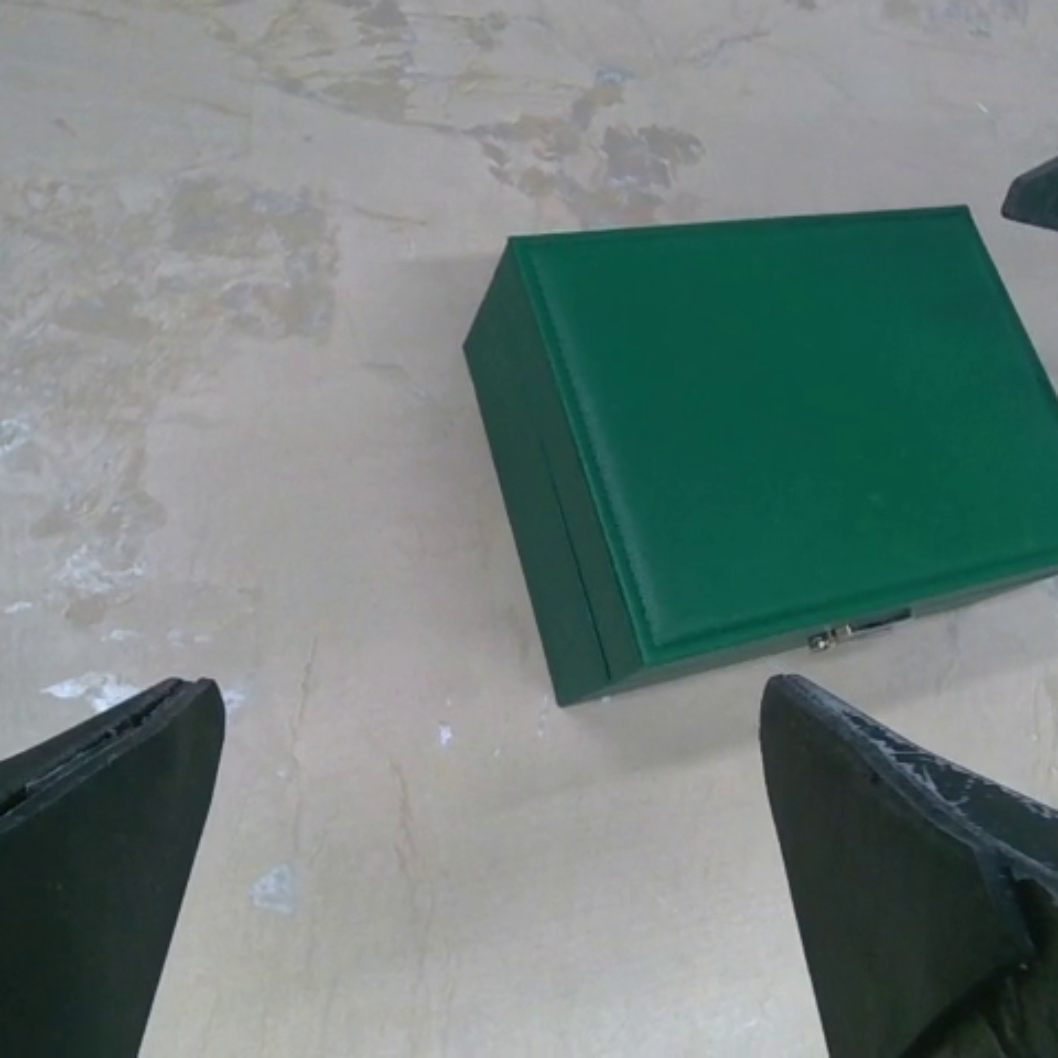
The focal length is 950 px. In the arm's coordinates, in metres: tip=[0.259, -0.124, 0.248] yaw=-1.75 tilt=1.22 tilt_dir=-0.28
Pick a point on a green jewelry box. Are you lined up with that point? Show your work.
Green jewelry box: pixel (785, 450)
Going straight down, the gripper lands at: (343, 819)
Error right in the image ≈ 0.146 m
Error up in the image ≈ 0.130 m
Image right, in the arm's axes = (cos(yaw), sin(yaw)) = (cos(-1.75), sin(-1.75)) = (-0.178, -0.984)
Image up, in the arm's axes = (-sin(yaw), cos(yaw)) = (0.984, -0.178)
Move = error right * image right + error up * image up = 0.146 * (-0.178, -0.984) + 0.130 * (0.984, -0.178) = (0.102, -0.167) m
Target = tip + move = (0.259, -0.124) + (0.102, -0.167) = (0.361, -0.291) m
Length of the move = sqrt(0.102^2 + (-0.167)^2) = 0.196 m
Lined up (within 0.02 m)? 0.196 >= 0.02, so no
